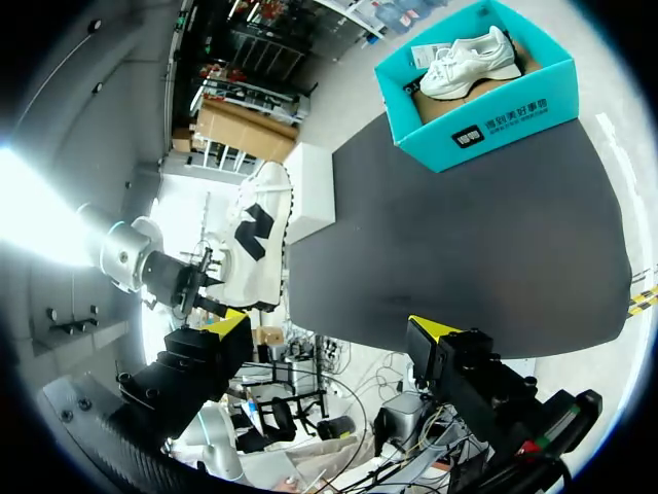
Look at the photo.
For this image, is the camera closer to point (x=186, y=172) or not, when compared with point (x=332, y=413)? Write 1 for yes and 0 for no. 0
For my depth test, please say which of the teal shoebox seen at (x=483, y=114) and point (x=297, y=132) is the farther object. Tell me briefly. Farther: point (x=297, y=132)
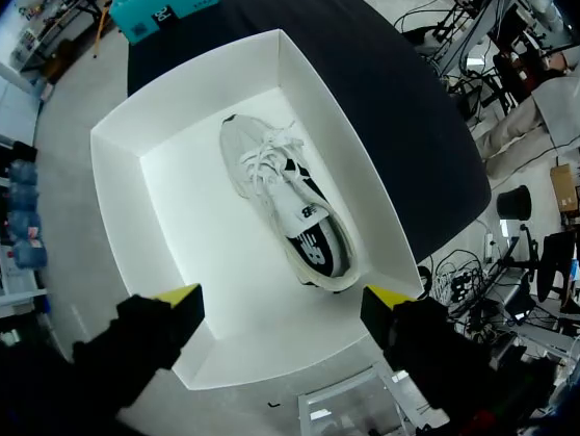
For this image, is the camera closer to point (x=130, y=74) or not, when compared with the white shoebox seen at (x=121, y=189)? Write 1 for yes and 0 for no. 0
For my depth test, please say which of point (x=341, y=222) and point (x=385, y=197) is the farther object. Tell me briefly. Farther: point (x=341, y=222)
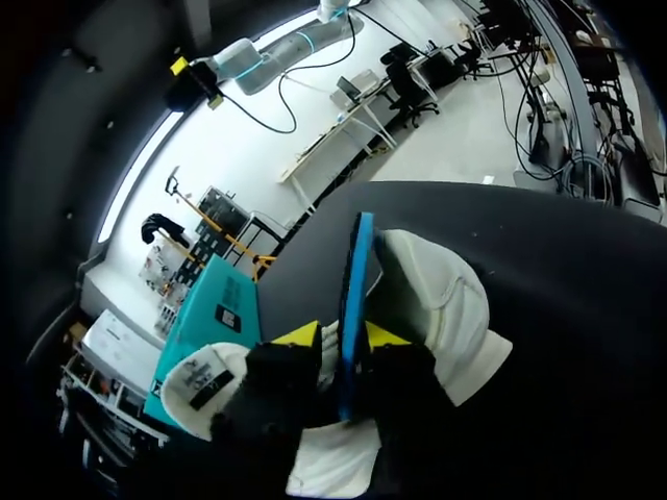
For this image, is the camera closer to the shoe seen at (x=443, y=302) or not, when compared with point (x=343, y=72)? Write 1 for yes and 0 for no. 1
For my depth test, please say which of the blue insole seen at (x=354, y=293) and point (x=353, y=214) is the farther object. Tell me briefly. Farther: point (x=353, y=214)
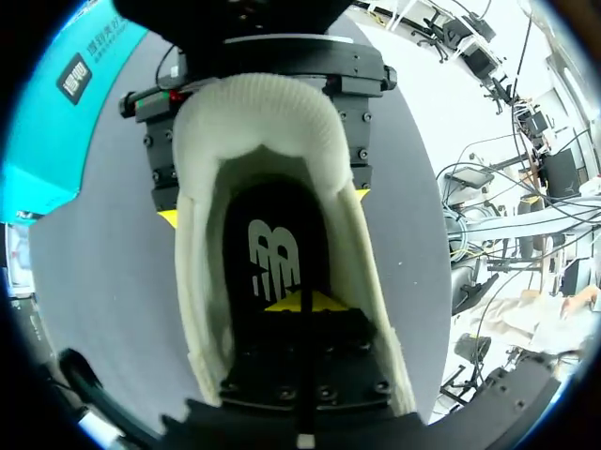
For this image, is the camera closer to the black insole seen at (x=271, y=234) or not, when compared with point (x=341, y=213)? Write 1 for yes and 0 for no. 0
For my depth test, please say which of point (x=335, y=60) and point (x=412, y=253) is the farther object. Tell me briefly. Farther: point (x=412, y=253)
